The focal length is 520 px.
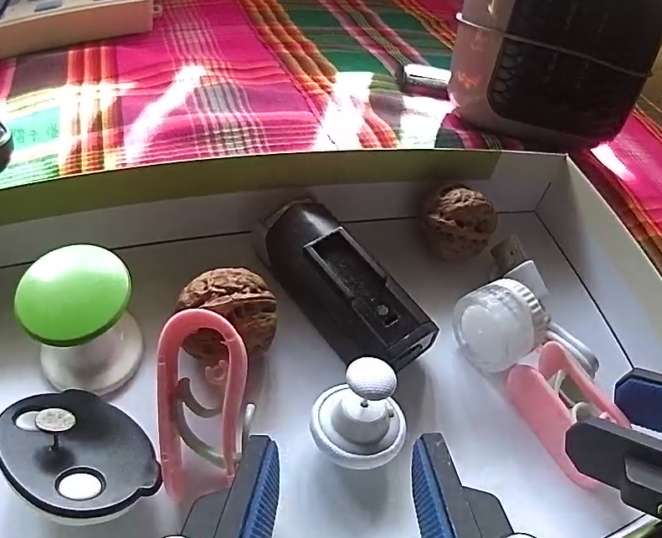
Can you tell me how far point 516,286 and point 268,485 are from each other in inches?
4.02

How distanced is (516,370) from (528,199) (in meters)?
0.10

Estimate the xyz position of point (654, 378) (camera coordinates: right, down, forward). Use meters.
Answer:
(0.099, 0.032, 0.133)

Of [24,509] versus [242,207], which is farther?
[242,207]

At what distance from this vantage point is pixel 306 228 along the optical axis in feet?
0.54

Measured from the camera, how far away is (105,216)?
6.38 inches

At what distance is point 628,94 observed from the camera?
0.25 metres

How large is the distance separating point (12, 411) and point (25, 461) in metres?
0.02

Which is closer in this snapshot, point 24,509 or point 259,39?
point 24,509

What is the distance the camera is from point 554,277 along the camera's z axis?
0.669 ft

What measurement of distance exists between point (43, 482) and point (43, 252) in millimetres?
93

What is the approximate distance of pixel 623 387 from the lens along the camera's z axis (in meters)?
0.14

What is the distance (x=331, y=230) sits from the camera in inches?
6.46

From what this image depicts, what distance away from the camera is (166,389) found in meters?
0.12

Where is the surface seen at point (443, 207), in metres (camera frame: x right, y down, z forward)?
(0.041, -0.023, 0.183)

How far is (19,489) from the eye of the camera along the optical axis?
92 millimetres

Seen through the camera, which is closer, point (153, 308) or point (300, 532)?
point (300, 532)

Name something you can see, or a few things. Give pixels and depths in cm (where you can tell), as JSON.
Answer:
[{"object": "white ball-top knob mount", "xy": [359, 420], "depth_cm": 12.7}, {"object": "plaid cloth", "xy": [210, 85], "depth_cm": 26.2}, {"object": "walnut", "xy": [227, 313]}]
